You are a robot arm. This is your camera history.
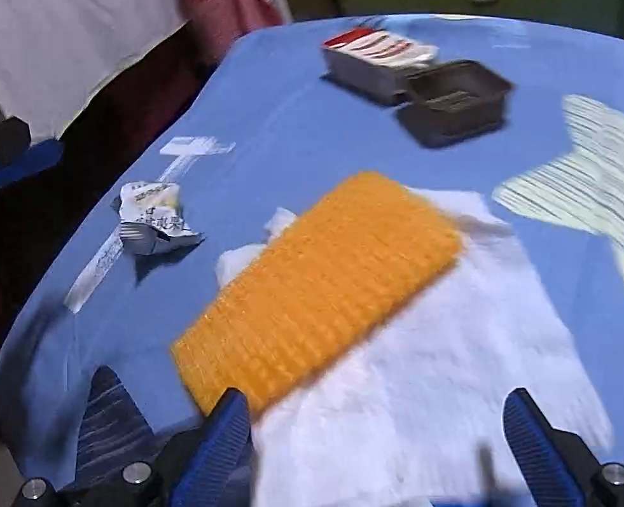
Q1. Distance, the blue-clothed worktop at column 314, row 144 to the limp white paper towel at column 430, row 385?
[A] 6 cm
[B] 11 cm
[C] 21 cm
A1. [C] 21 cm

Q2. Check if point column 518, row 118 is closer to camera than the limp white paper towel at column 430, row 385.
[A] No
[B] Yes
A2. [A] No

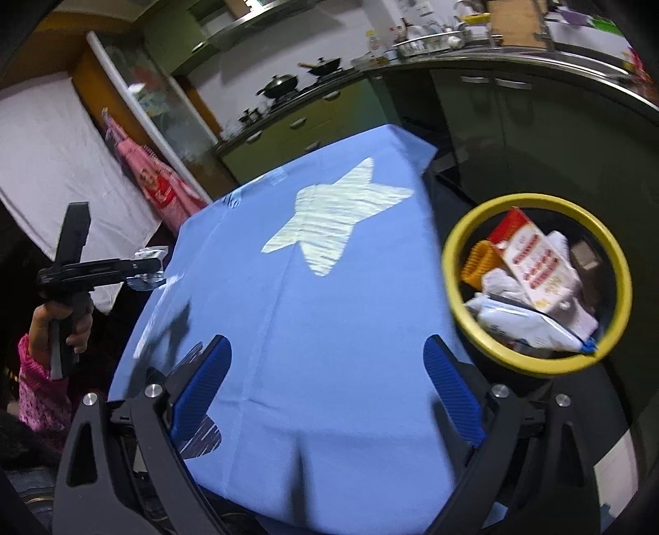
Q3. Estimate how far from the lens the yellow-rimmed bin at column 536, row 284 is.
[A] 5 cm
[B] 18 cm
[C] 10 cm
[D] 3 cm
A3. [B] 18 cm

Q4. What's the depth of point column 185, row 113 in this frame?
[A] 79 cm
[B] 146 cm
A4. [B] 146 cm

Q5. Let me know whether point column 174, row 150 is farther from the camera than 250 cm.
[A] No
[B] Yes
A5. [A] No

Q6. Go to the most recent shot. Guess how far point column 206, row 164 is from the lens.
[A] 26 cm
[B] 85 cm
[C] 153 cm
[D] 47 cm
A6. [C] 153 cm

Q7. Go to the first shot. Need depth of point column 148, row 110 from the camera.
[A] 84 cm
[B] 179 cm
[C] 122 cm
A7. [C] 122 cm

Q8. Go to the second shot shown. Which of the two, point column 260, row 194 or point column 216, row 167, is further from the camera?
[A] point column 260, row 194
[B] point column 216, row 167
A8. [B] point column 216, row 167

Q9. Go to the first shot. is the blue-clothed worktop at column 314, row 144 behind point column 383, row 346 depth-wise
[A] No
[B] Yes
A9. [B] Yes

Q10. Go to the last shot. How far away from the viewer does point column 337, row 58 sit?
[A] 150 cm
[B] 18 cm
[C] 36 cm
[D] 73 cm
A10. [A] 150 cm

